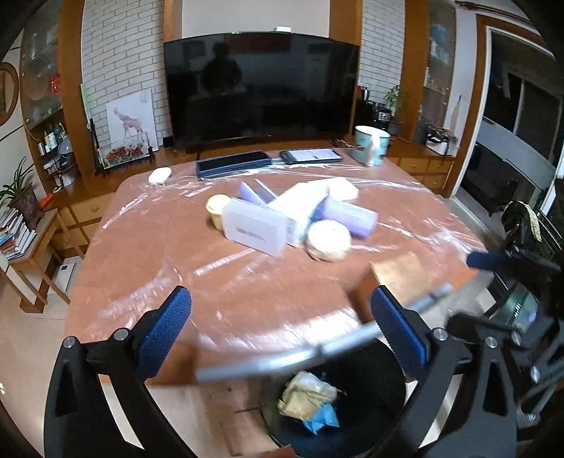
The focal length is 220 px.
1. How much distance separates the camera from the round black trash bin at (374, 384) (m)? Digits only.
0.300
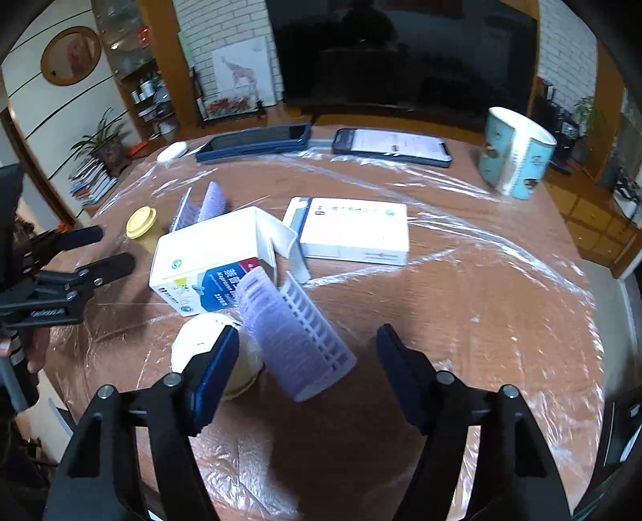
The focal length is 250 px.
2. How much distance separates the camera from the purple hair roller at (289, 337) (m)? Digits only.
0.111
